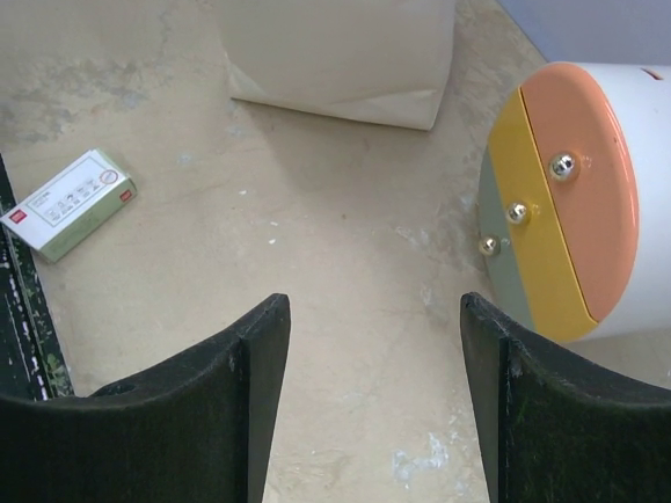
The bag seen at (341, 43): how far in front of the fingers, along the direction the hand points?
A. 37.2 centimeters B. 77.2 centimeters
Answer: A
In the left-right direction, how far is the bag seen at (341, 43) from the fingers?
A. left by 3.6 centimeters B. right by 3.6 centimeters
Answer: A
